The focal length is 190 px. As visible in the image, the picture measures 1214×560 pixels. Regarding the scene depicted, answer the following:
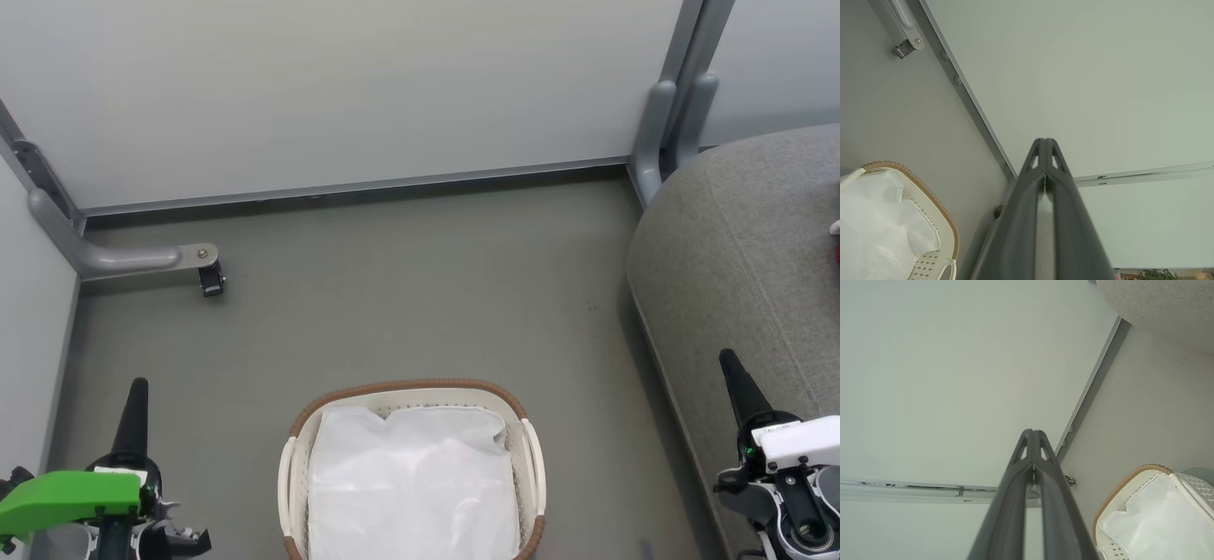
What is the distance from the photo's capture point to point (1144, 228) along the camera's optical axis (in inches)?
40.94

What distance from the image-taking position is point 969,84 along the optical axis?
0.707m

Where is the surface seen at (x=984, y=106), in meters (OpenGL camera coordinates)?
(-0.163, 0.131, -0.752)

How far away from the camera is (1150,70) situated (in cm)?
54.1

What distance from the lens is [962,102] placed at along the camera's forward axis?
0.785m

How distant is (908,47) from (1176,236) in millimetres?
1534

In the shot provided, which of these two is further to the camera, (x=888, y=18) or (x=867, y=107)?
(x=888, y=18)

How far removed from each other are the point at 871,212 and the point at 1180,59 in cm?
85.3

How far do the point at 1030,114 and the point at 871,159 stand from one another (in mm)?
489

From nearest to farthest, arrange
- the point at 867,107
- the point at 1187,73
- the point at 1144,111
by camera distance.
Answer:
the point at 867,107 → the point at 1187,73 → the point at 1144,111

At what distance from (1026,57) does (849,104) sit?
0.468 metres

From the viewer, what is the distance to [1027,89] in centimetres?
66.9

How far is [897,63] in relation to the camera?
1.802ft

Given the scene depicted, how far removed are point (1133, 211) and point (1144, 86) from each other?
2.319ft

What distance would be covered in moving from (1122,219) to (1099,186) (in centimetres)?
30.9

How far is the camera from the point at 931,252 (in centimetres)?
46.5

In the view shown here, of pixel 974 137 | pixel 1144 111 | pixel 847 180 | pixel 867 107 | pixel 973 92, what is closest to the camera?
pixel 847 180

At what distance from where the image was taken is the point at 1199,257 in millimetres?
1126

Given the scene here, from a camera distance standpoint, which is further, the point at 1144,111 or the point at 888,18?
the point at 1144,111

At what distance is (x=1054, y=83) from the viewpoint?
2.086ft

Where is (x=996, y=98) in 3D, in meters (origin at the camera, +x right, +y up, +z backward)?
(-0.113, 0.157, -0.719)

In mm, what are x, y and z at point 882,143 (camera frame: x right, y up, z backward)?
(-356, -8, -486)

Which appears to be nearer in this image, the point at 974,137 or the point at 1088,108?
the point at 1088,108
